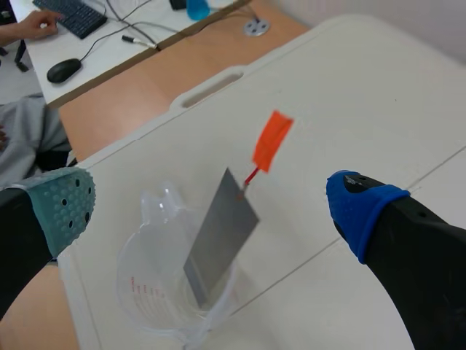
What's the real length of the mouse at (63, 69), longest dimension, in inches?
4.2 inches

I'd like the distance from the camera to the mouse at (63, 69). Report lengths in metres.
0.821 metres

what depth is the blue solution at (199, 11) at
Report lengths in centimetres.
86.2 centimetres

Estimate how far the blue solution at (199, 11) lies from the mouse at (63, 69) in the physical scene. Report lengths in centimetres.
43.8 centimetres

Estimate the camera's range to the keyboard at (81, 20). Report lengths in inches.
37.5 inches

